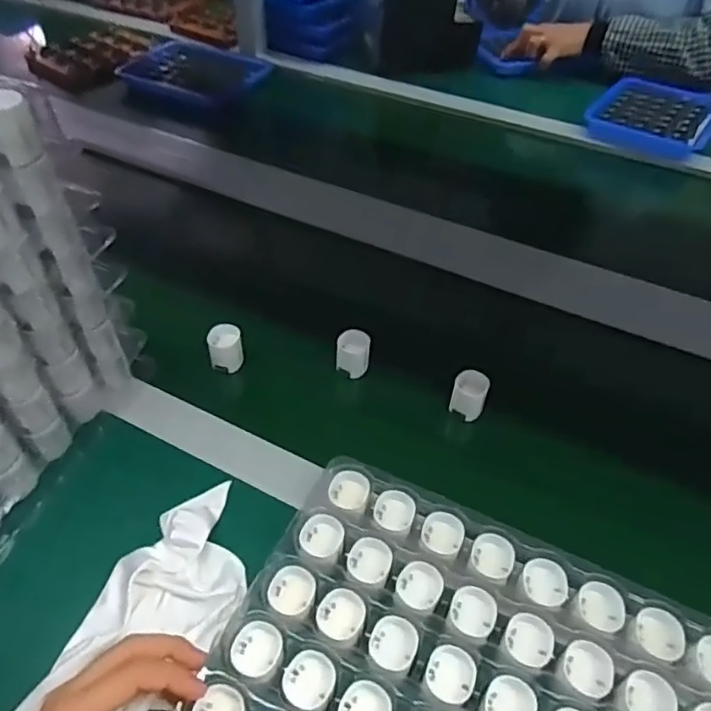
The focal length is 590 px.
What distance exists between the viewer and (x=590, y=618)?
38.2 centimetres

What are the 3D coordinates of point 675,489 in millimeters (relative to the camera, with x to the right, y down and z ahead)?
(296, 123, 546)

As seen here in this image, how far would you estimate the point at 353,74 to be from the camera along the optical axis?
1.01 meters

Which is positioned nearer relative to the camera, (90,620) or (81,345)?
(90,620)

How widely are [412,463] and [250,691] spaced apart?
25.5 centimetres

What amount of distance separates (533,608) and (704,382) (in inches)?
11.81

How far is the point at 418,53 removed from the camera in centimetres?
100.2

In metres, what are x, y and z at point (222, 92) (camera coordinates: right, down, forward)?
(-0.218, -0.432, 0.967)

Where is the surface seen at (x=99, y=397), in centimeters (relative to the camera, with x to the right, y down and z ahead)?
(-21.7, 3.6, 49.9)

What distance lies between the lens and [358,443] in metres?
0.55

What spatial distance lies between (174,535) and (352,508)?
0.13 m

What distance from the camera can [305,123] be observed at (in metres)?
0.99

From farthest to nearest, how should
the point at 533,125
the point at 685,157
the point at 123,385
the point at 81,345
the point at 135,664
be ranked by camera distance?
1. the point at 533,125
2. the point at 685,157
3. the point at 123,385
4. the point at 81,345
5. the point at 135,664

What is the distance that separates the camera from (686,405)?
0.56 m

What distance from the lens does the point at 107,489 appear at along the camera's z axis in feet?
1.79

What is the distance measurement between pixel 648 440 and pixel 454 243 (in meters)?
0.31

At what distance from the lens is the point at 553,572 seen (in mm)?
392

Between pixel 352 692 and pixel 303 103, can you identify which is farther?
pixel 303 103

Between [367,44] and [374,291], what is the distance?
69.0 cm

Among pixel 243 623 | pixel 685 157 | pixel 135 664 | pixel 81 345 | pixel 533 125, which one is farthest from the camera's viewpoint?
pixel 533 125

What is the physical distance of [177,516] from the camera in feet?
1.40

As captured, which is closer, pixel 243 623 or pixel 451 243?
pixel 243 623

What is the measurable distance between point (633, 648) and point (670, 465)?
0.784 feet
